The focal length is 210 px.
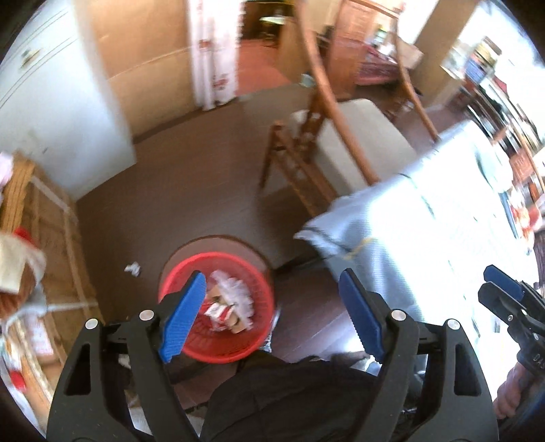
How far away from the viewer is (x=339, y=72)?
60.6cm

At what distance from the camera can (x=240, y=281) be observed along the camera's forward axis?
45.7 centimetres

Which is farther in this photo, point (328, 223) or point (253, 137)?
point (253, 137)

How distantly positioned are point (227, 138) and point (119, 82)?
82.3cm

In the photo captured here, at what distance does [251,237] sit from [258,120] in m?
0.818

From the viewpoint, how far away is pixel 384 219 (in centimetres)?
22.2

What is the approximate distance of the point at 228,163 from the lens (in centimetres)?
114.2

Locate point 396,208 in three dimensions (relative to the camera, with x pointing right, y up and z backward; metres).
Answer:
(0.157, 0.012, -0.232)

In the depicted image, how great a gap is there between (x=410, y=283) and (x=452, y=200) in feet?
0.753

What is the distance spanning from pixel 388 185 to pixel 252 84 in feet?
6.402

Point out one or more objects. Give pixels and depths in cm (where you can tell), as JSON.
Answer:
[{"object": "crumpled paper scrap", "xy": [133, 269], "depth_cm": 81.4}, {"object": "wooden chair", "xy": [324, 146], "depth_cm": 61.5}, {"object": "crushed red-and-white can", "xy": [218, 311], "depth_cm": 41.2}, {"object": "pale blue cloth", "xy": [426, 238], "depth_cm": 23.0}, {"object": "red mesh basket", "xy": [211, 357]}]

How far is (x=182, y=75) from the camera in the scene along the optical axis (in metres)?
1.063

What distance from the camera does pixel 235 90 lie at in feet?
4.771

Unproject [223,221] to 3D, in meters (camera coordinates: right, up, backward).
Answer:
(-0.242, -0.016, -1.009)

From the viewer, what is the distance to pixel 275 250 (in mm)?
996

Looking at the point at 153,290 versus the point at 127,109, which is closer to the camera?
the point at 153,290

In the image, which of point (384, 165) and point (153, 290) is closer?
point (384, 165)

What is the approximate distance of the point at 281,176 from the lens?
45.59 inches
